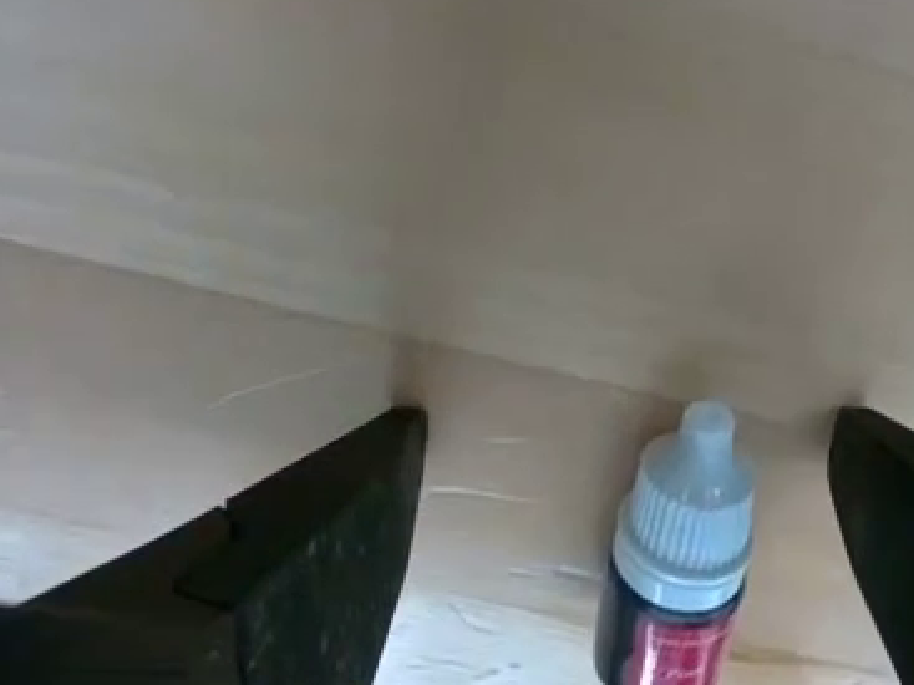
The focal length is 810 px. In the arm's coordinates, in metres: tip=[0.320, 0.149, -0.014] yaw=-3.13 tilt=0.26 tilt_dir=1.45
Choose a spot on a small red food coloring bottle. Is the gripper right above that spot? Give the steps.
Small red food coloring bottle: at (673, 601)
Spot straight below the gripper: (630, 440)
Offset right in the picture ≈ 0.005 m
Offset up in the picture ≈ -0.007 m
Picture right, in the arm's axes = (cos(yaw), sin(yaw)) = (cos(-3.13), sin(-3.13)) = (-1.000, -0.012)
Picture up, in the arm's axes = (-sin(yaw), cos(yaw)) = (0.012, -1.000)
Move = offset right · picture right + offset up · picture up = 0.005 · (-1.000, -0.012) + (-0.007) · (0.012, -1.000) = (-0.005, 0.007) m
Goal = tip + move = (0.320, 0.149) + (-0.005, 0.007) = (0.315, 0.156) m
Distance to move = √((-0.005)² + 0.007²) = 0.009 m
Lined up (within 0.02 m)? 0.009 < 0.02, so yes
